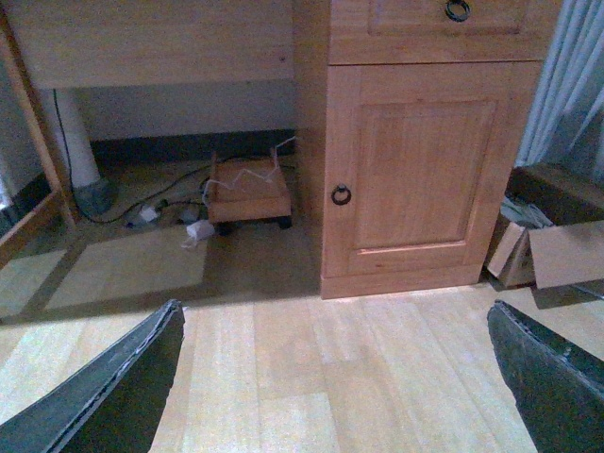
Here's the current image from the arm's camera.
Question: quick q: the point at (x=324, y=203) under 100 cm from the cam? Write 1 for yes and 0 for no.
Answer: 1

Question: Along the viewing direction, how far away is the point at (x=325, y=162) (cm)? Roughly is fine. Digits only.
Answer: 74

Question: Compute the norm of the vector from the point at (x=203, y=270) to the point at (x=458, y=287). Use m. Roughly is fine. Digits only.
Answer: 0.68

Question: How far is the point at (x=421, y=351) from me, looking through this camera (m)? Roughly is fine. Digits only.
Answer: 0.79

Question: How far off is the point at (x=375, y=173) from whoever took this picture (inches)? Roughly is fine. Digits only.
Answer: 30

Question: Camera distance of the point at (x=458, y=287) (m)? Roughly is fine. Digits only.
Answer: 0.95

